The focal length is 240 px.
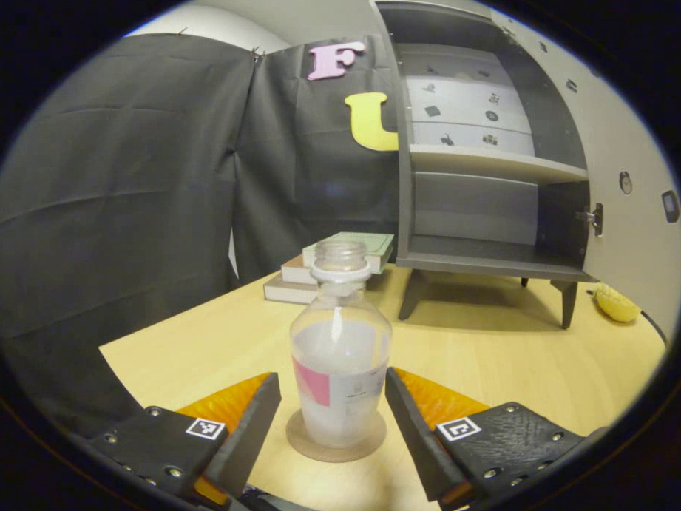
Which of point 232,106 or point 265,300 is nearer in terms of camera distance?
point 265,300

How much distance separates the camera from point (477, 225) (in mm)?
569

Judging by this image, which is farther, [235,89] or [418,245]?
[235,89]

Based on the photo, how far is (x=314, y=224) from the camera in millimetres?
973

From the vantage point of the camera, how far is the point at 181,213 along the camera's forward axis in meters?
0.760

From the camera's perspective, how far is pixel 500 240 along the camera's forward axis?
1.830 feet

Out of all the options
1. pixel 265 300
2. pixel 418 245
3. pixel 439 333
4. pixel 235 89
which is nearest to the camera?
pixel 439 333

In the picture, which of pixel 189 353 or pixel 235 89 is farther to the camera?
pixel 235 89

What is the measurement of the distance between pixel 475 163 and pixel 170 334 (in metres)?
0.720

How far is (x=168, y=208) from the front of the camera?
0.703m

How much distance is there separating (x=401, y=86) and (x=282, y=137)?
73.9 cm

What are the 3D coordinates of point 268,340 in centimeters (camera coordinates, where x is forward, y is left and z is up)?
(40.0, 13.3, -18.0)

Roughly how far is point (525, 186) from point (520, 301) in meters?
0.353

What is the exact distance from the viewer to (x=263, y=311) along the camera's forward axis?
51.4 centimetres

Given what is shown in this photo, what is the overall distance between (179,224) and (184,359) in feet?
2.208

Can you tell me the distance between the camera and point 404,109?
0.343 meters

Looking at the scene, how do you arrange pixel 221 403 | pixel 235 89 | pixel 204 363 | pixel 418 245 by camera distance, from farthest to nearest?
pixel 235 89 > pixel 418 245 > pixel 204 363 > pixel 221 403

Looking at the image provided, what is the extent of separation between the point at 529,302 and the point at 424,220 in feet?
1.305

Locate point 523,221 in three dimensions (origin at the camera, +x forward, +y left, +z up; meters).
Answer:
(0.513, -0.516, 0.111)

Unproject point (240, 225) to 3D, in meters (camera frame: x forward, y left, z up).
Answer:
(1.065, 0.483, 0.169)

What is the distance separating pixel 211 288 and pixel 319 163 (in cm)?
77.2

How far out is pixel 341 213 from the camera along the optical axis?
3.000ft

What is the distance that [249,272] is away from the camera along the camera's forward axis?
1.118 meters
